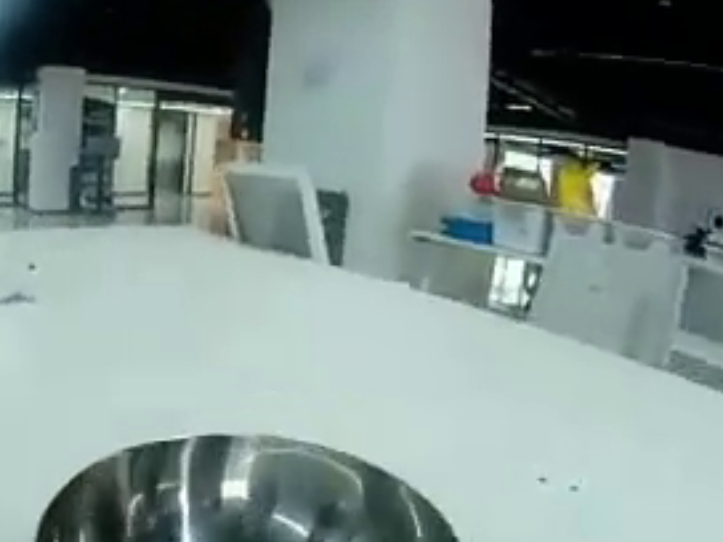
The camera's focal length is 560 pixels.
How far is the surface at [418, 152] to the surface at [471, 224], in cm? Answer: 61.7 centimetres
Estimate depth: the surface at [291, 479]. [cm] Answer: 29.4 centimetres
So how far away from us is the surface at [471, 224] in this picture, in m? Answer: 2.835 metres
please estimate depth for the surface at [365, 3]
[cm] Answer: 303.6 centimetres
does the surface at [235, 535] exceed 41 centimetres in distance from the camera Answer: no
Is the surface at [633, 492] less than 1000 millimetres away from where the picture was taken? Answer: yes
